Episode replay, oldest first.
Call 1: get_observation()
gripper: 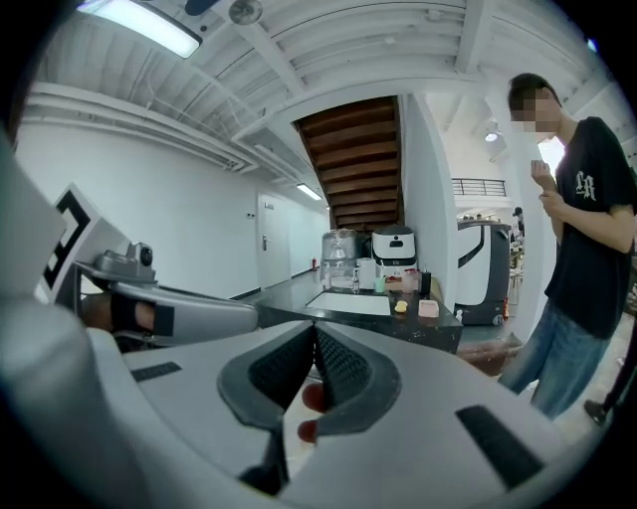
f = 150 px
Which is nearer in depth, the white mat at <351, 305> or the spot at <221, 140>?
white mat at <351, 305>
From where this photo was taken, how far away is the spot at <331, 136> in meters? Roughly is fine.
1.7
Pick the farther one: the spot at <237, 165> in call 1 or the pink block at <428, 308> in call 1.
spot at <237, 165> in call 1
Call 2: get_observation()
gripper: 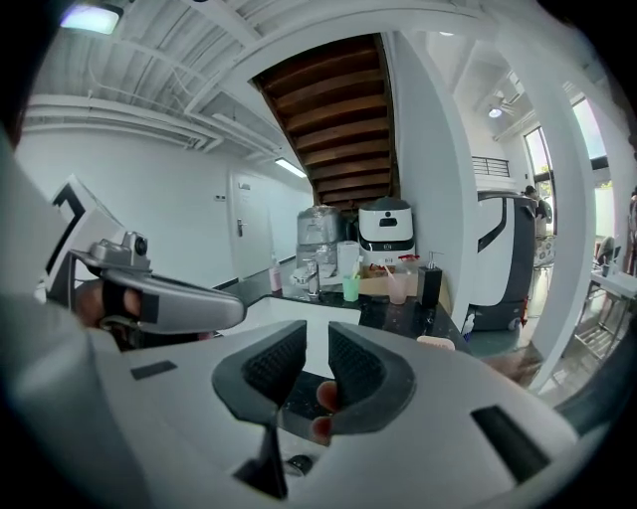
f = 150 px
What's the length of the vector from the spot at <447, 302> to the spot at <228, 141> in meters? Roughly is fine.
3.6
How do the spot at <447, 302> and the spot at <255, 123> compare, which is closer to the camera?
spot at <447, 302>
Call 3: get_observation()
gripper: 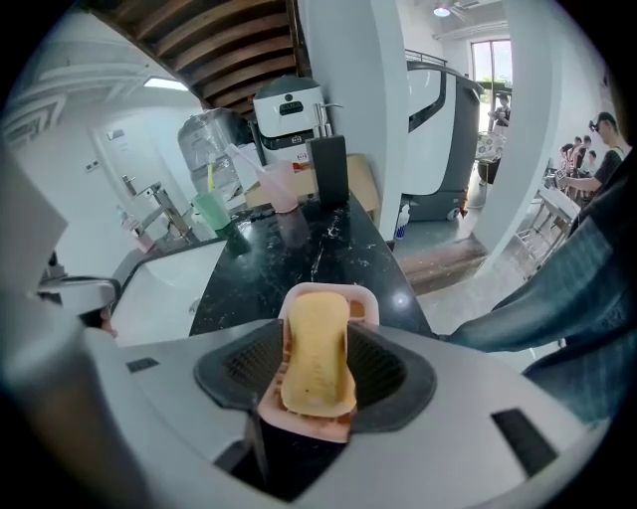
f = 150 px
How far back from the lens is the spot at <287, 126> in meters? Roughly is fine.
0.9
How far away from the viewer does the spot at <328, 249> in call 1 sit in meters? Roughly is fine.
2.2
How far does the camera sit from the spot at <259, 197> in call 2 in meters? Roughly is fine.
3.0
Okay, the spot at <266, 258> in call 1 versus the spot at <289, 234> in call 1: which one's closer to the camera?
spot at <266, 258> in call 1
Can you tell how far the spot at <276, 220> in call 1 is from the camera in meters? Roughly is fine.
3.4
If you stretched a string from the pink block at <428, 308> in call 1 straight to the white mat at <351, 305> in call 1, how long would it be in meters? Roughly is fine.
0.4
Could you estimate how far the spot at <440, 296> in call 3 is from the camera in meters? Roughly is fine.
0.8
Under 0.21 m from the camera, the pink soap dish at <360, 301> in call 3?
yes
